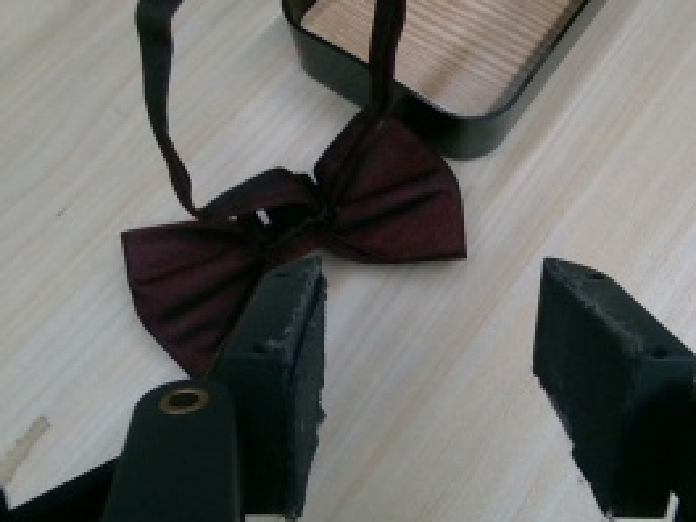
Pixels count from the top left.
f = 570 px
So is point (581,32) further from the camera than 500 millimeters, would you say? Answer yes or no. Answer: No
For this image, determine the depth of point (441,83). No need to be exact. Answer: 225 millimeters
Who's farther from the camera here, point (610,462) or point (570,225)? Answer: Point (570,225)
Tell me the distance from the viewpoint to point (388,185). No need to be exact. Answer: 206 millimeters
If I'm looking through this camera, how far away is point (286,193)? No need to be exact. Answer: 176 millimeters
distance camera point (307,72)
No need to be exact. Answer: 239 millimeters
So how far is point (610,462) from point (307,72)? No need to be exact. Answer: 202 millimeters
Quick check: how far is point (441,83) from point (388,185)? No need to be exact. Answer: 52 millimeters
